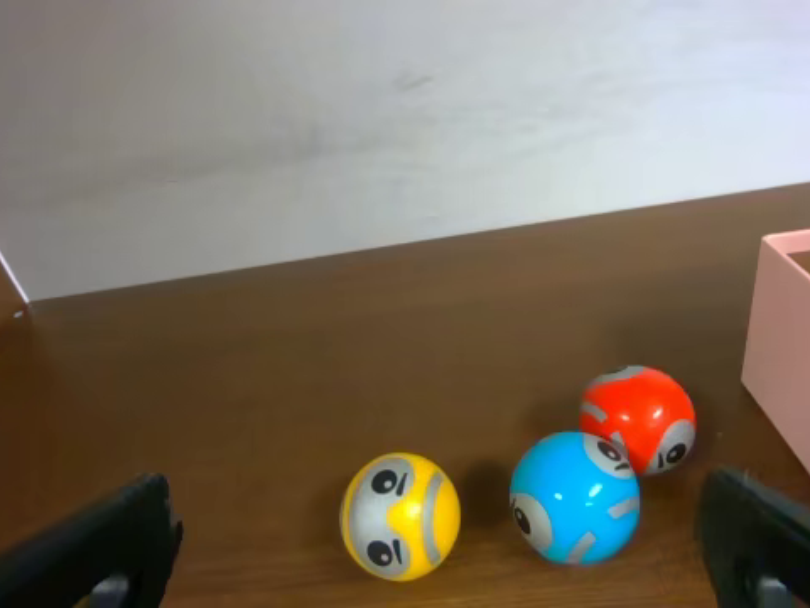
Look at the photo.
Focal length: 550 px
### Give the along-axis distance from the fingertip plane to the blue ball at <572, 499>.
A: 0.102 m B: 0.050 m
A

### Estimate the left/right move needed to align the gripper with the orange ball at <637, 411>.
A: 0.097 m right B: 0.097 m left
A

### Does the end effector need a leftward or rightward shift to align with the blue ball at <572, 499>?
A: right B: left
A

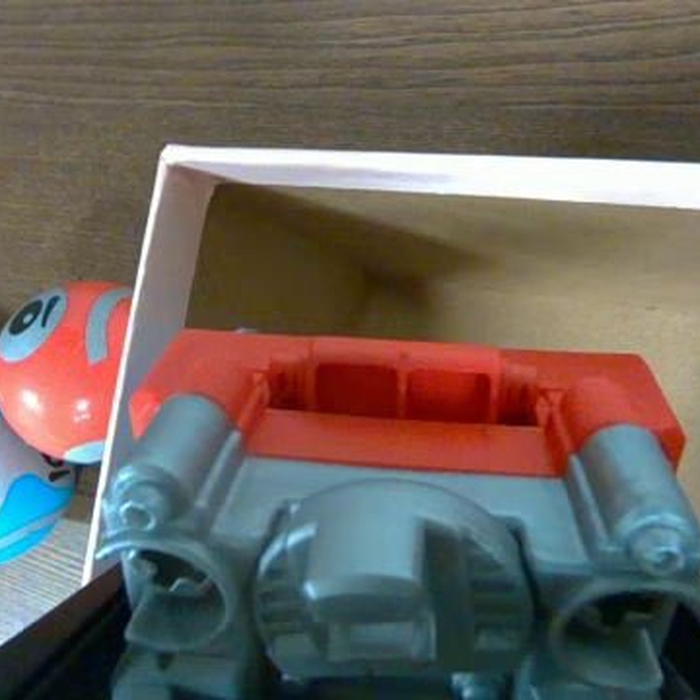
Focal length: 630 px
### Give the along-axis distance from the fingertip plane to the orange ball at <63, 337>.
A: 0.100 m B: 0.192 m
A

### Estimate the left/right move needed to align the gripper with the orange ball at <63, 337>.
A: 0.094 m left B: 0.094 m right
A

